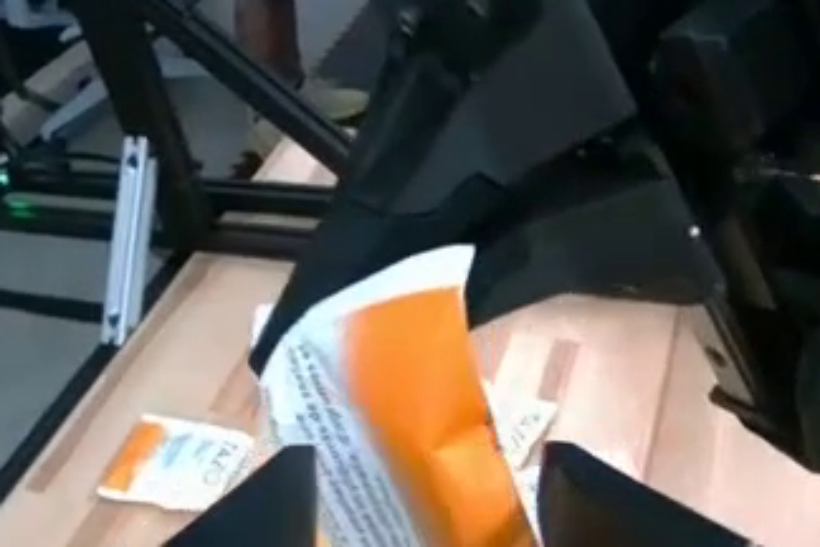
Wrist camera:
Relative to my fingertips, how far to the side is the packet at <373, 383>?
Left: 0.9 centimeters
From the hand camera, give the packet at <373, 383>'s vertical offset from the gripper centerline.
Up: 1.5 centimeters
Looking at this photo, what's the depth of the packet at <373, 383>?
Approximately 10.4 centimeters
